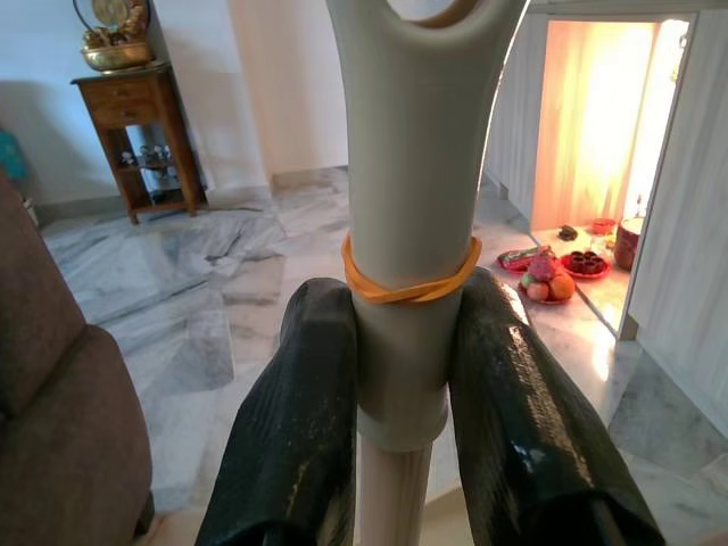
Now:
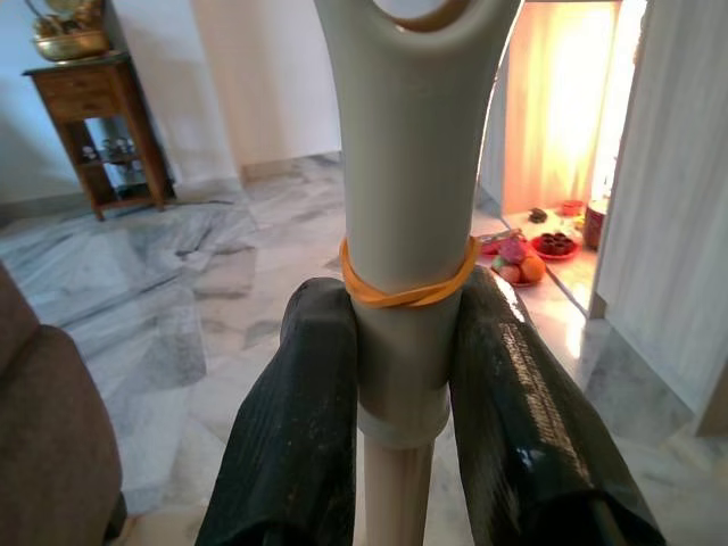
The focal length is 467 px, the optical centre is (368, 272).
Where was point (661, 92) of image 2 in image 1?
[703, 114]
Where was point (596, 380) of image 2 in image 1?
[626, 403]
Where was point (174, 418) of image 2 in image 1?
[202, 420]
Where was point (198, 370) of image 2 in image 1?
[226, 374]
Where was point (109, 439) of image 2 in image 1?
[143, 438]
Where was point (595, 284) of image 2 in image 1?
[627, 305]
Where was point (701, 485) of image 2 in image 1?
out of view
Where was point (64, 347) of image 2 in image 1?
[107, 347]
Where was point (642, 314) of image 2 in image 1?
[676, 337]
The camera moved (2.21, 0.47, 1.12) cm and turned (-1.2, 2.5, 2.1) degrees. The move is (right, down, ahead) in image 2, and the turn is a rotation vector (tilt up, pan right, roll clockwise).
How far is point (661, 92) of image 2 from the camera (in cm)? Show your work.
Same point in image 1: (703, 114)
Lens distortion: small
With the camera's turn undone = (703, 114) rotated by (1.2, -2.5, -2.1) degrees = (669, 96)
Parallax in x = 669 − 661 = 8 px, too small to triangulate
Estimated depth ≈ 86.5 cm
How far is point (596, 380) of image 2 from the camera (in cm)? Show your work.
Same point in image 1: (626, 403)
Lens distortion: small
With the camera's turn undone = (626, 403) rotated by (1.2, -2.5, -2.1) degrees = (603, 381)
Parallax in x = 603 − 596 = 7 px, too small to triangulate
Estimated depth ≈ 106.2 cm
